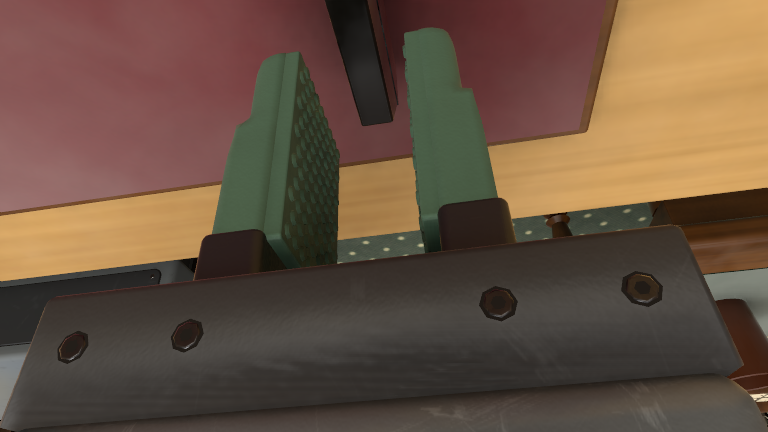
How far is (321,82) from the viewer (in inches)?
7.02

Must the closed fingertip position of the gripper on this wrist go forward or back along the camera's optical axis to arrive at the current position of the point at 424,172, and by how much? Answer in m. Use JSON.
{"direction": "back", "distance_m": 0.041}

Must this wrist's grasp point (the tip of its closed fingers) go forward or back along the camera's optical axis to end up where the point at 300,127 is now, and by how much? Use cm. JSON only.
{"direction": "back", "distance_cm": 2.5}

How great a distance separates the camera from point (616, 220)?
1.772 metres

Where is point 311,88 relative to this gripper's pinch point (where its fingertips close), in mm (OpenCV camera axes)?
(-13, -1, -9)

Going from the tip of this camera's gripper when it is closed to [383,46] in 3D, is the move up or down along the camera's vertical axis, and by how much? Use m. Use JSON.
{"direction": "up", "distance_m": 0.018}

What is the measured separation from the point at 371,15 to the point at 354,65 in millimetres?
15

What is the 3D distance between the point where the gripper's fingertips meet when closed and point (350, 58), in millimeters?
13

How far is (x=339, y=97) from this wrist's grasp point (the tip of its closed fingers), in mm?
60

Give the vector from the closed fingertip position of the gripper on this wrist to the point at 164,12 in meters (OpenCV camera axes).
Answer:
(-0.065, -0.034, 0.026)

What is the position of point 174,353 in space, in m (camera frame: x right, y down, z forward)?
(-0.029, 0.019, 0.067)

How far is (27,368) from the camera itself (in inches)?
2.76

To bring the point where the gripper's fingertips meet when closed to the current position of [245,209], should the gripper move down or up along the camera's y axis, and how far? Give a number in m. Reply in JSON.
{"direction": "down", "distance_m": 0.029}

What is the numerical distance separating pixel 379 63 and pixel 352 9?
1.7cm

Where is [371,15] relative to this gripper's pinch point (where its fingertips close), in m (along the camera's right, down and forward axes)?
(0.001, -0.020, -0.007)

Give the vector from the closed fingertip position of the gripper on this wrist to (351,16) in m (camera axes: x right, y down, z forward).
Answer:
(-0.004, -0.019, -0.008)

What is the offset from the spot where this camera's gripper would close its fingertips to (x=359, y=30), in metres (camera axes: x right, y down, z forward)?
(-0.002, -0.017, -0.005)

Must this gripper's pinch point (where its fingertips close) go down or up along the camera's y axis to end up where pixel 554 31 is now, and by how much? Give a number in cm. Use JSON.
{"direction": "up", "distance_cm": 3.2}

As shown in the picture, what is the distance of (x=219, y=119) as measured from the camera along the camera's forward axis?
0.192 meters
